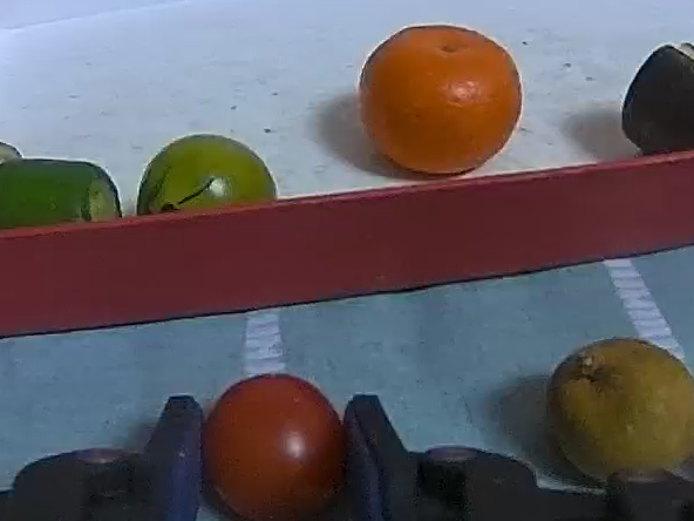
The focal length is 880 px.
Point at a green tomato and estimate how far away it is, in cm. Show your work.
Pixel: (202, 169)
Edges: (141, 179), (264, 164)
Span in the image = sqrt((264 - 141)^2 + (179 - 164)^2) = 124 px
Physical span ≈ 2.8 cm
Distance = focal length * physical span / span in the image = 880 * 2.8 / 124 = 19.9 cm
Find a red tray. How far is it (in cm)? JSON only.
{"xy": [352, 232], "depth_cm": 18.9}
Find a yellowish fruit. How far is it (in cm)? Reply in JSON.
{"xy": [625, 403], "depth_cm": 14.5}
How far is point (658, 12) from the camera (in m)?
0.308
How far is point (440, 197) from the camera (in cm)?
18.5
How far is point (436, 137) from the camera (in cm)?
22.3
